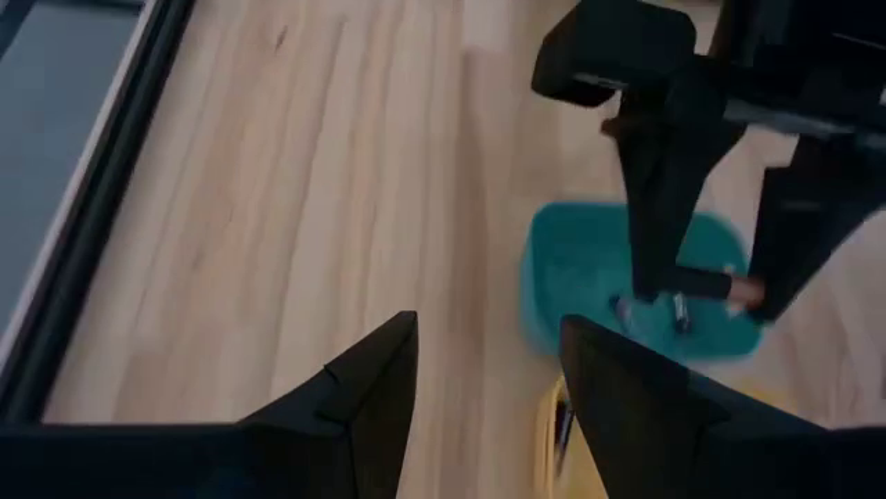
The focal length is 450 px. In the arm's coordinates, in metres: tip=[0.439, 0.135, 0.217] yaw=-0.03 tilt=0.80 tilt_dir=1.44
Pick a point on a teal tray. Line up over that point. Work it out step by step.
Teal tray: pixel (576, 251)
Spot straight below the gripper: (432, 417)
Error right in the image ≈ 0.112 m
Error up in the image ≈ 0.124 m
Image right, in the arm's axes = (cos(yaw), sin(yaw)) = (cos(-0.03), sin(-0.03)) = (1.000, -0.030)
Image up, in the arm's axes = (-sin(yaw), cos(yaw)) = (0.030, 1.000)
Move = error right * image right + error up * image up = 0.112 * (1.000, -0.030) + 0.124 * (0.030, 1.000) = (0.116, 0.121) m
Target = tip + move = (0.439, 0.135) + (0.116, 0.121) = (0.555, 0.256) m
Length of the move = sqrt(0.116^2 + 0.121^2) = 0.168 m
Lined up before moving (within 0.02 m)? 0.168 >= 0.02, so no
